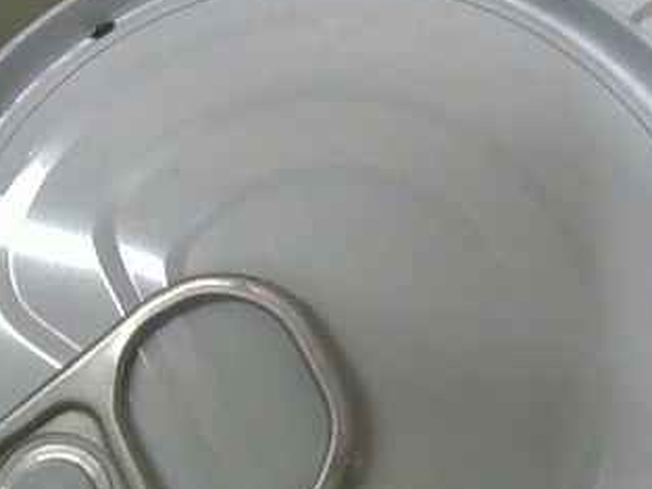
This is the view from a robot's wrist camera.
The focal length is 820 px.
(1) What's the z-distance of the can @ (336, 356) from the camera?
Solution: I'd estimate 6.4 centimetres.
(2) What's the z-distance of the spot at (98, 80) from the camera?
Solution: I'd estimate 7.2 centimetres.
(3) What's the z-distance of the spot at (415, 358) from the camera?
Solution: I'd estimate 6.3 centimetres.
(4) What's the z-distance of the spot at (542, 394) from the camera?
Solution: I'd estimate 6.2 centimetres.
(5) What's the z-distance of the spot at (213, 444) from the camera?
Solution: I'd estimate 6.4 centimetres.
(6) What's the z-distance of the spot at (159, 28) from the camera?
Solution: I'd estimate 7.3 centimetres.
